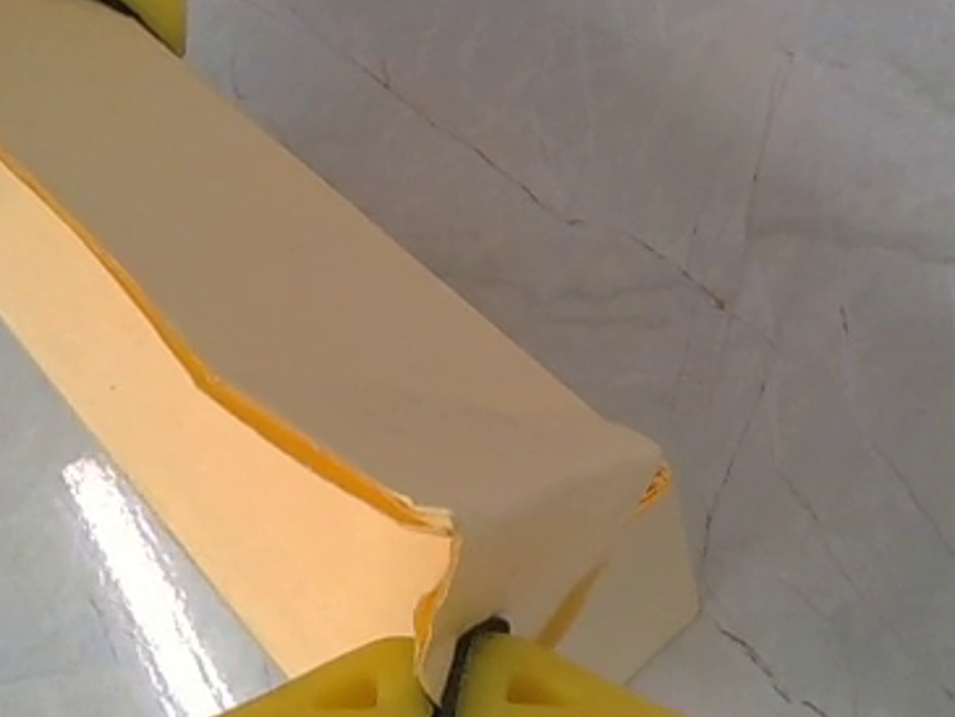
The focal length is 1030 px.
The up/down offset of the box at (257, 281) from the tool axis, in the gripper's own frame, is 3.0 cm up.
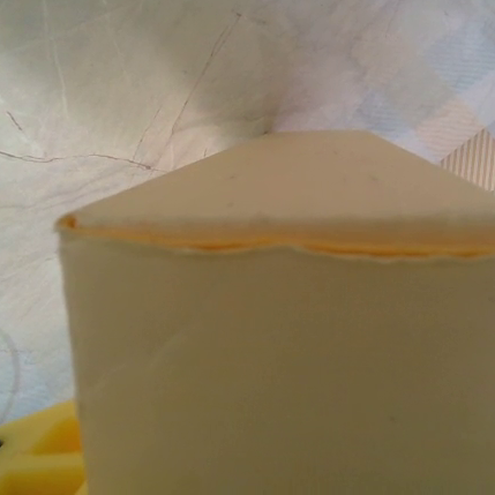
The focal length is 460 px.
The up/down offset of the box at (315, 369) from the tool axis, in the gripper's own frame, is 3.7 cm up.
